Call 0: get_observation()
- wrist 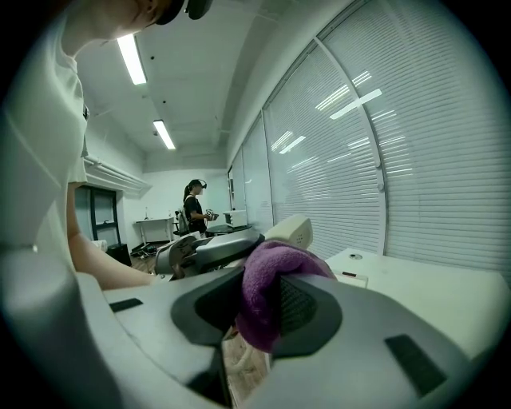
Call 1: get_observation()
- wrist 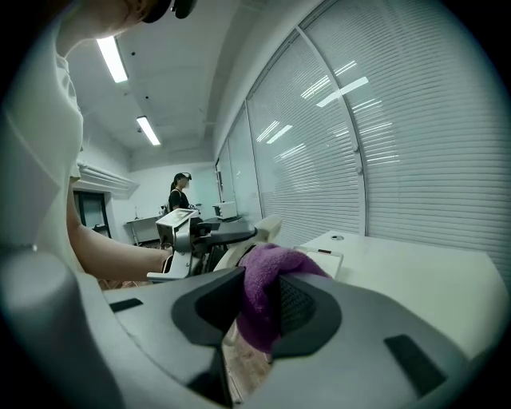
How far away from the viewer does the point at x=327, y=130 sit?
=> about 57cm
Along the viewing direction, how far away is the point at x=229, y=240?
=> about 18cm
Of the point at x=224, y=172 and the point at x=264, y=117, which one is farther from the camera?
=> the point at x=224, y=172
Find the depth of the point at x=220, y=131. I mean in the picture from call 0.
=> about 308cm
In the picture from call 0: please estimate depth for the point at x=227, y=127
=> about 320cm
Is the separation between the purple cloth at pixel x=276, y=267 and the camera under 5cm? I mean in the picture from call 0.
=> nope
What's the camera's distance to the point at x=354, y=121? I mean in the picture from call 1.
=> about 42cm
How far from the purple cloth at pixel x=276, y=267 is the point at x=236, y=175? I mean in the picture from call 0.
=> about 309cm
